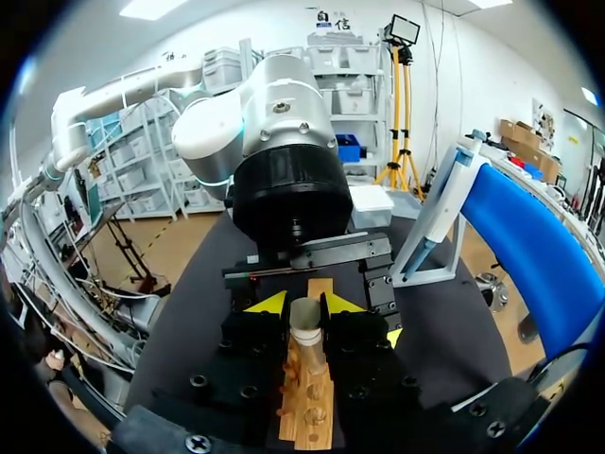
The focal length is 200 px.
Which of pixel column 281, row 72 and pixel column 390, row 331 is the camera farther from?
=> pixel column 281, row 72
Which of pixel column 196, row 224 and pixel column 368, row 108 is the camera farther from?
=> pixel column 196, row 224
Which of pixel column 211, row 341 and pixel column 424, row 179 is the camera farther from?
=> pixel column 424, row 179
Find the depth of pixel column 290, row 190. Answer in centimeters.
=> 8.4 cm
Taking depth into account, what's the distance between pixel column 424, row 179 and pixel column 211, row 341? Answer in centimeters.
=> 275.5 cm
